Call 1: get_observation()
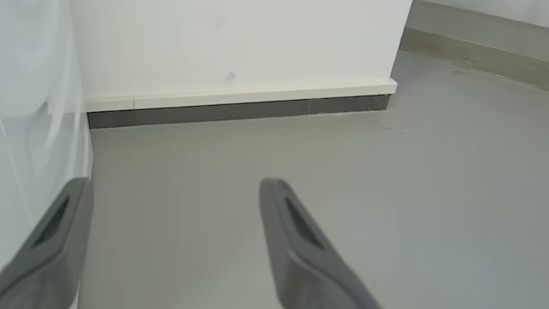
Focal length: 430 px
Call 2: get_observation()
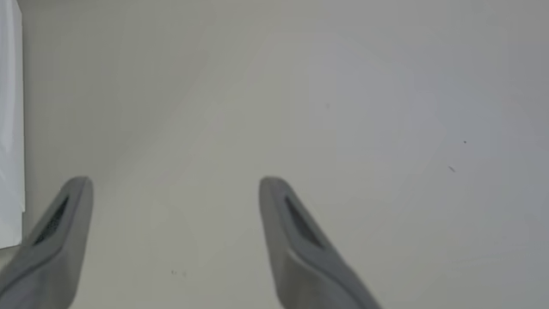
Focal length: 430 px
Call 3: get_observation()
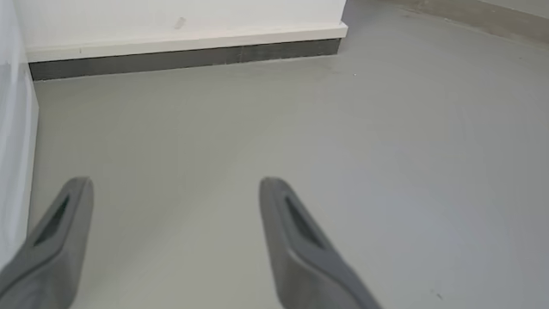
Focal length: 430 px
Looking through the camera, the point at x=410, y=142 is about 866 millimetres away.
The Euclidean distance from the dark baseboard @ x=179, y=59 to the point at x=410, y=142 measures 490 millimetres.
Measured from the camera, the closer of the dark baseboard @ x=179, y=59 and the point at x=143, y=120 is the point at x=143, y=120.
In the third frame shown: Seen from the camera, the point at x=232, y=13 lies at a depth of 907 millimetres.
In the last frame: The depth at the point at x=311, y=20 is 986 millimetres.
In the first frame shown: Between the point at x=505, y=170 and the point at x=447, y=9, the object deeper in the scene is the point at x=447, y=9.
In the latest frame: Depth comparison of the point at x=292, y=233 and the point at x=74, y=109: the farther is the point at x=74, y=109.
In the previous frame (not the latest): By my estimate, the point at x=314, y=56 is 726 millimetres from the camera.
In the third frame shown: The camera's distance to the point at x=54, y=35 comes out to 797 millimetres.
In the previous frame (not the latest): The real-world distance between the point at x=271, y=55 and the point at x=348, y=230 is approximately 319 millimetres.
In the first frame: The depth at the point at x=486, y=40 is 1362 millimetres.
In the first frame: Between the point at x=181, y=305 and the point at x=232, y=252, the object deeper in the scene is the point at x=232, y=252.
